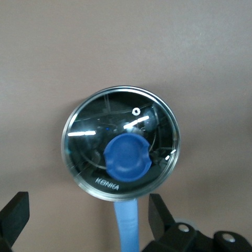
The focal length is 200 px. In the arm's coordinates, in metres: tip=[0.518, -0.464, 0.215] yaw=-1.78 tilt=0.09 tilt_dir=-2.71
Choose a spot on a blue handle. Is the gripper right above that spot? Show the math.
Blue handle: pixel (127, 228)
Spot straight below the gripper: (89, 154)
Error right in the picture ≈ 0.056 m
Error up in the picture ≈ -0.119 m
Picture right, in the arm's axes = (cos(yaw), sin(yaw)) = (cos(-1.78), sin(-1.78)) = (-0.208, -0.978)
Picture up, in the arm's axes = (-sin(yaw), cos(yaw)) = (0.978, -0.208)
Move = error right · picture right + error up · picture up = 0.056 · (-0.208, -0.978) + (-0.119) · (0.978, -0.208) = (-0.128, -0.030) m
New position = tip + move = (0.518, -0.464) + (-0.128, -0.030) = (0.390, -0.494) m
Length of the move = √((-0.128)² + (-0.030)²) = 0.131 m
Lined up (within 0.02 m)? 0.131 ≥ 0.02, so no
